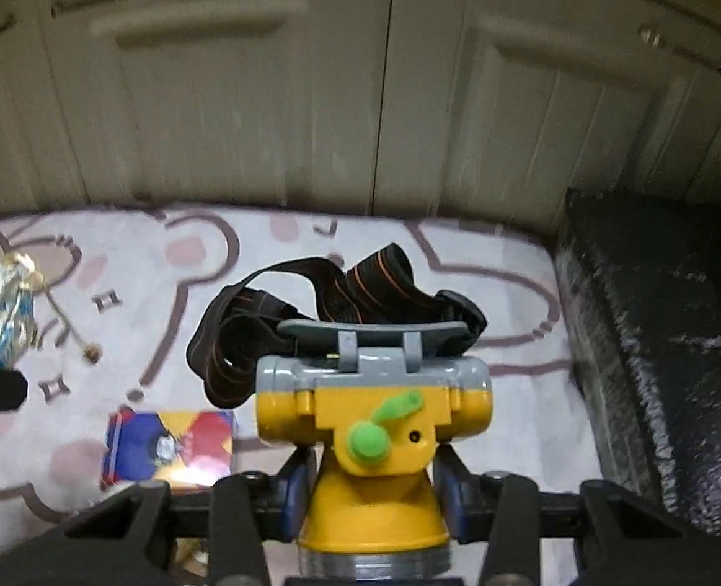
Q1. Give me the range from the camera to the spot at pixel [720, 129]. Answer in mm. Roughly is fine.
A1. 362

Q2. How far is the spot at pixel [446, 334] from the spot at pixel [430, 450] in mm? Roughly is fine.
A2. 37

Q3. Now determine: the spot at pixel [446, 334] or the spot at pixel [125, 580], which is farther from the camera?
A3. spot at pixel [446, 334]

